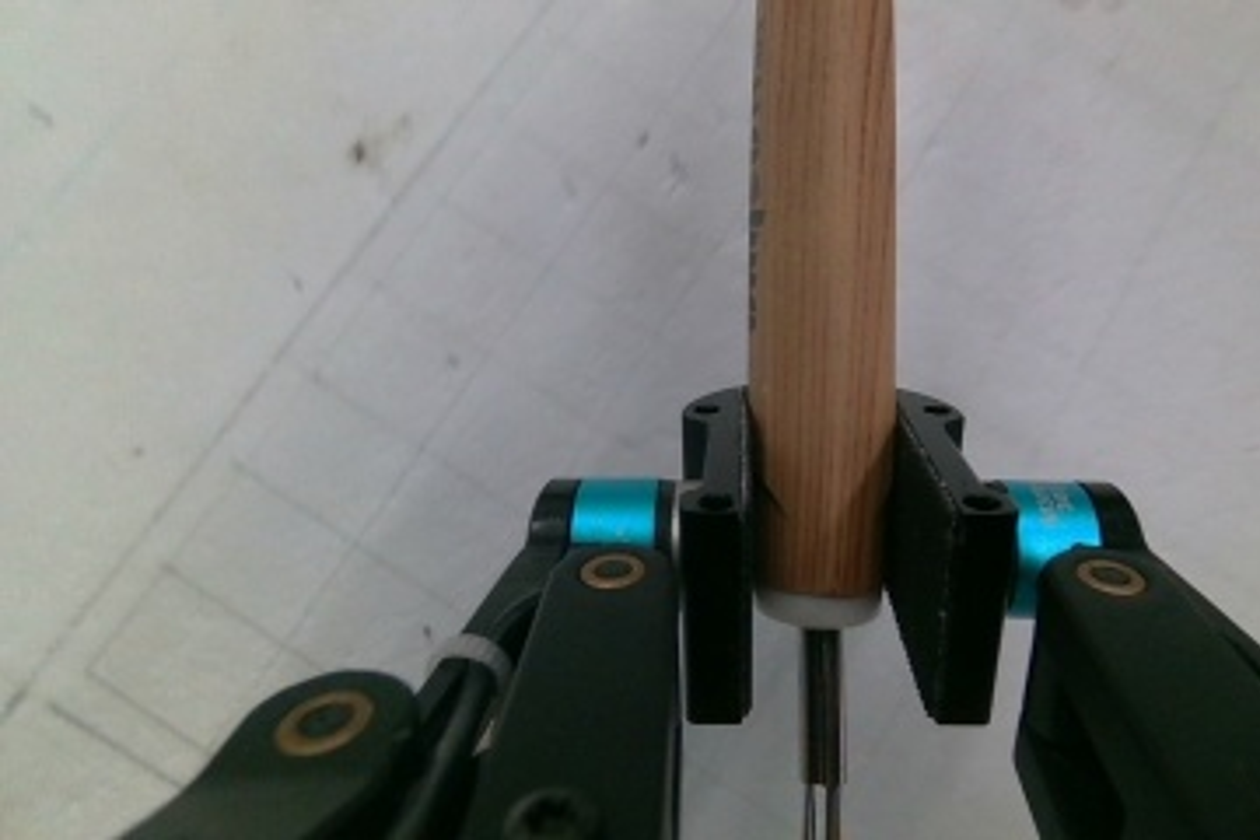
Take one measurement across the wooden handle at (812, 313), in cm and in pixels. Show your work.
Physical span ≈ 1.7 cm
Opposite edges: (750, 313), (894, 313)
Span in pixels = 894 − 750 = 144 px
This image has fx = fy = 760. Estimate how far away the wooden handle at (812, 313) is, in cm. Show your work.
Depth = focal length × physical span / span in pixels = 760 × 1.7 / 144 = 9.0 cm
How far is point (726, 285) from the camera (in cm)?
14.2
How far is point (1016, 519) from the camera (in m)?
0.07
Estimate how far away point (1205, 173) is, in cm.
15.4
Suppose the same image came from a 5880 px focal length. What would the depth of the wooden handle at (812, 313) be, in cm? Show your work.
Depth = focal length × physical span / span in pixels = 5880 × 1.7 / 144 = 69.4 cm
